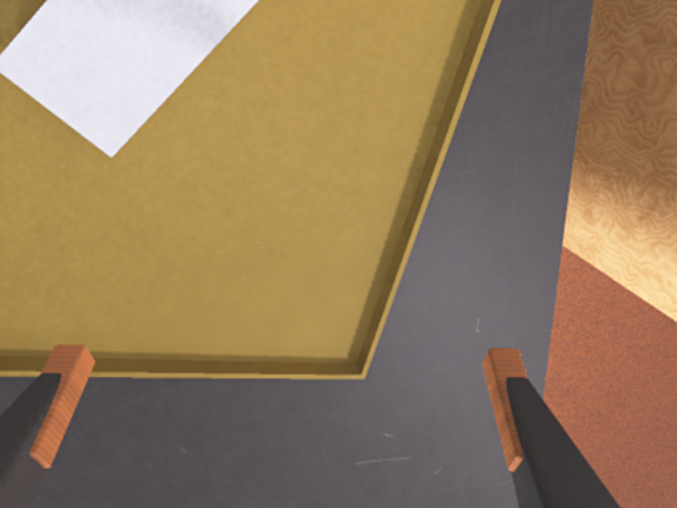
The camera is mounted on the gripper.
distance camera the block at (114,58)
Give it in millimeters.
138

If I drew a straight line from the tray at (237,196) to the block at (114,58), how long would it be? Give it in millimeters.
68

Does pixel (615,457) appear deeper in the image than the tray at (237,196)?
yes

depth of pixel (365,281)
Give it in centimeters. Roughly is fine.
23

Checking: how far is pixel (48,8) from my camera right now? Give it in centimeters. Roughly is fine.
13

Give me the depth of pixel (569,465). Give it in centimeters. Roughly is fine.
9

